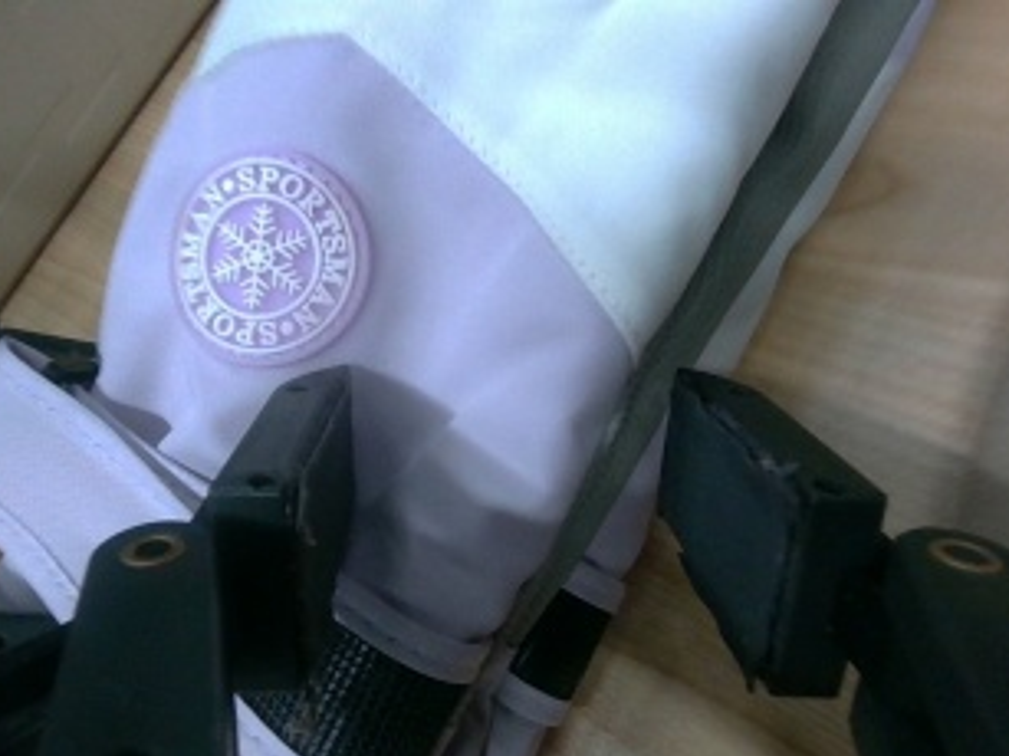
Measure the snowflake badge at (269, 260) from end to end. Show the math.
True size ~ 3.1 cm
Endpoints: (269, 159), (269, 363)
Size in the image = 363 - 159 = 204 px
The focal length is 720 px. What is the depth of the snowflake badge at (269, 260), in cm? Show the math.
Depth = focal length * true size / size in the image = 720 * 3.1 / 204 = 10.9 cm
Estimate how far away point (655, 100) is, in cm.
9.1
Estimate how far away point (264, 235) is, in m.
0.104
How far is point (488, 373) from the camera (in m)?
0.095
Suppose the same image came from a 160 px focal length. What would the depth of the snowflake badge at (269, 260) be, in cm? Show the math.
Depth = focal length * true size / size in the image = 160 * 3.1 / 204 = 2.4 cm
